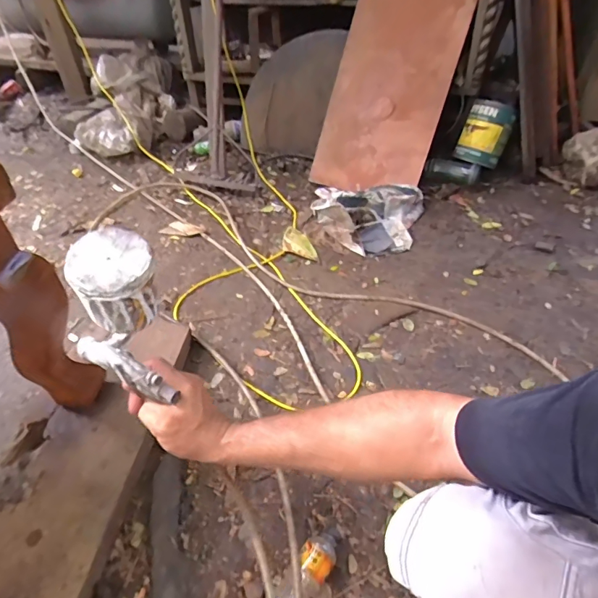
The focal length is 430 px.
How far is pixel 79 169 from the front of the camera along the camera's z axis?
181.5 centimetres

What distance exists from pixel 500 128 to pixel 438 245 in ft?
1.641

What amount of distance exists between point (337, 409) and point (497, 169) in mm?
1512

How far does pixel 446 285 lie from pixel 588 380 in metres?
0.962

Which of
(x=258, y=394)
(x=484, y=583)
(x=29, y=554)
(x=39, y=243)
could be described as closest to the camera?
(x=484, y=583)

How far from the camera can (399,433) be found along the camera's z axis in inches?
17.14

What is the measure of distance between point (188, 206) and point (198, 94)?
666mm

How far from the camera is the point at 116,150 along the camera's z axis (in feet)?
5.897

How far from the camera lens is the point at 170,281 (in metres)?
1.278

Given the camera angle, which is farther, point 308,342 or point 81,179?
point 81,179

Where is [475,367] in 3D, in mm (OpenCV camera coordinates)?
(424, 164, 1037)

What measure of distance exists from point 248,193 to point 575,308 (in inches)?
43.70

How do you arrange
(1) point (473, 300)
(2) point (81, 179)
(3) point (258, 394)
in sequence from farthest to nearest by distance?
(2) point (81, 179) → (1) point (473, 300) → (3) point (258, 394)

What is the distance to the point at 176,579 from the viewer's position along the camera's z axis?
2.342ft

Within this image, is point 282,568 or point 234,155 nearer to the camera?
point 282,568

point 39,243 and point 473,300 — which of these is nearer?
point 473,300

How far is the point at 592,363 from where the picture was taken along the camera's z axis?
104.9 centimetres

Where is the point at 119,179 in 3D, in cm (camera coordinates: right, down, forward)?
(-73.4, -48.6, 176.1)

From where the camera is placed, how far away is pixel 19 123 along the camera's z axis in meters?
2.220

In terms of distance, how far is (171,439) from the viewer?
0.455 m

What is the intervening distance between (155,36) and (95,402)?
7.647ft

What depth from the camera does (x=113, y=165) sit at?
1866 millimetres

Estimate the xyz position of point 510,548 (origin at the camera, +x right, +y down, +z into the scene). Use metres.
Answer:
(0.165, 0.195, 0.337)
